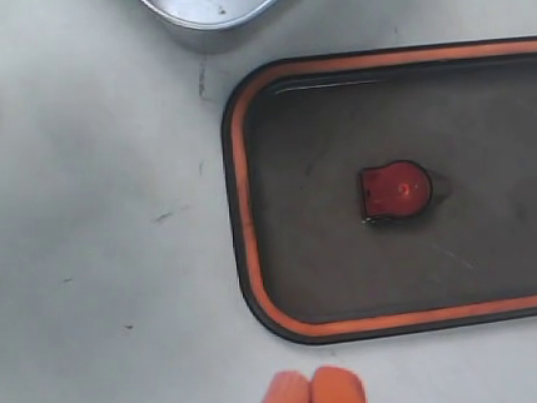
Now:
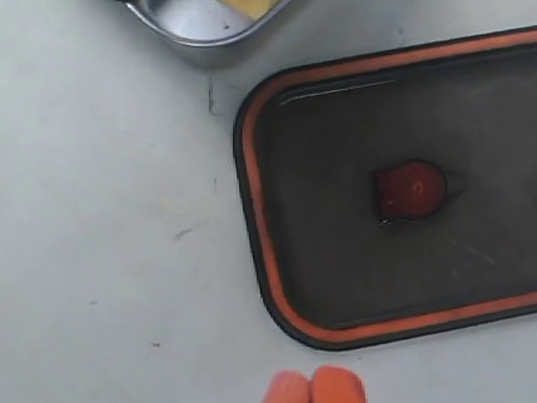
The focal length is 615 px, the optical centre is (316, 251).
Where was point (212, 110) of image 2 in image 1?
[202, 95]
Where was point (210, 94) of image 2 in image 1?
[202, 79]
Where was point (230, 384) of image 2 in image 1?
[203, 373]
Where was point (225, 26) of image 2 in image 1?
[222, 11]
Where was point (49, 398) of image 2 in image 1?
[16, 376]
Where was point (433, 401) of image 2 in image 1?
[403, 400]
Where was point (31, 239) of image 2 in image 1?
[8, 213]
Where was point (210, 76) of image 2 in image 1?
[203, 61]
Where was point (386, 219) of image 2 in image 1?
[369, 218]
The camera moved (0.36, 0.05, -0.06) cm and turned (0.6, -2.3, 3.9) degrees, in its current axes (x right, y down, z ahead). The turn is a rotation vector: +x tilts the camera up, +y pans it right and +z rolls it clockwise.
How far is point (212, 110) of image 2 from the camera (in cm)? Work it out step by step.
In image 1: (202, 95)
Lens distortion: small
Without the rotation = (202, 95) rotated by (-0.6, 2.3, -3.9) degrees = (218, 110)
Parallax in x = 218 - 212 = 6 px, too small to triangulate
Depth by eye ~ 33.7 cm
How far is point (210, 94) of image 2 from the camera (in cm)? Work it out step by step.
In image 1: (202, 79)
Lens distortion: small
Without the rotation = (202, 79) rotated by (-0.6, 2.3, -3.9) degrees = (217, 94)
Parallax in x = 217 - 210 = 7 px, too small to triangulate
Depth by eye ~ 33.8 cm
